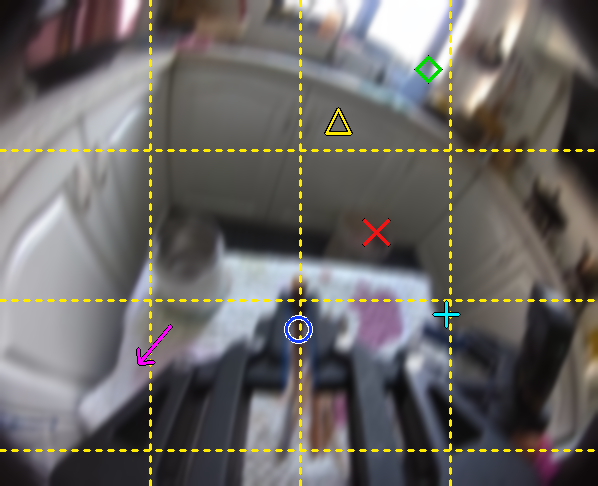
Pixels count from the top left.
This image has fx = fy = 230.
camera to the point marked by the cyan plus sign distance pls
39.0 inches
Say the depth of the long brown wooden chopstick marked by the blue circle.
4.6 inches
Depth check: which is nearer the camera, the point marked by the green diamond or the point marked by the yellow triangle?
The point marked by the yellow triangle
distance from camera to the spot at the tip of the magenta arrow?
9.1 inches
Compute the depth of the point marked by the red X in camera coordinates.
41.2 inches
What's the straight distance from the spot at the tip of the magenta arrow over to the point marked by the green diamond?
72.7 inches
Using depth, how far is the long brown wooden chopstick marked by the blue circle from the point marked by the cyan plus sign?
48.2 inches
